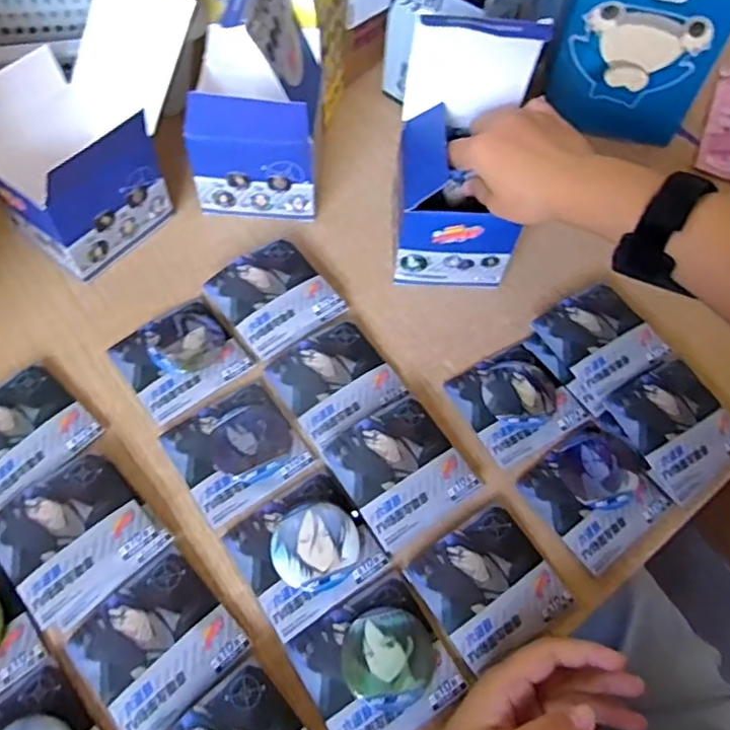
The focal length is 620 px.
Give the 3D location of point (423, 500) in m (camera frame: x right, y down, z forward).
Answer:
(0.040, 0.092, 0.424)

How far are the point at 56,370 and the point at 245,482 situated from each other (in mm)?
177

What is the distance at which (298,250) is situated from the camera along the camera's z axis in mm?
536

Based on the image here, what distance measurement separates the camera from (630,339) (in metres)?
0.49

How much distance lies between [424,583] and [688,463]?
212mm

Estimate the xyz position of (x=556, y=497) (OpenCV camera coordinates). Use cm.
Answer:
(13.4, 9.3, 43.7)

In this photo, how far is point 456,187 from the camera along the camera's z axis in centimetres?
49.0

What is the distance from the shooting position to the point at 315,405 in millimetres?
461

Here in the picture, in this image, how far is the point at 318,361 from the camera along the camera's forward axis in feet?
1.55

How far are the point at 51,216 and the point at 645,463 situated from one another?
46.3cm

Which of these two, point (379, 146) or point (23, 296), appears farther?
point (379, 146)

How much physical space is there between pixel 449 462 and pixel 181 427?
194mm

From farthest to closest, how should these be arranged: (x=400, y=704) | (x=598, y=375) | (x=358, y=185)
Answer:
(x=358, y=185), (x=598, y=375), (x=400, y=704)

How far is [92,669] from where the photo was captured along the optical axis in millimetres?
372

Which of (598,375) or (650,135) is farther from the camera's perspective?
(650,135)

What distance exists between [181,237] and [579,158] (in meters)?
0.33

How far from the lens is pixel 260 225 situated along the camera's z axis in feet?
1.80

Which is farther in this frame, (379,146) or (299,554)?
(379,146)

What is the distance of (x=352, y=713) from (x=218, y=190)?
16.02 inches

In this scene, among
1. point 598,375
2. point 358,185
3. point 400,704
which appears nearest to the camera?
point 400,704

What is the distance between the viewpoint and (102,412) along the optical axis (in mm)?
457

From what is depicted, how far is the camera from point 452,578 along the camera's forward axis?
0.41 meters

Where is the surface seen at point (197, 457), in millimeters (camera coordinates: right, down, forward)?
(-118, 65, 436)
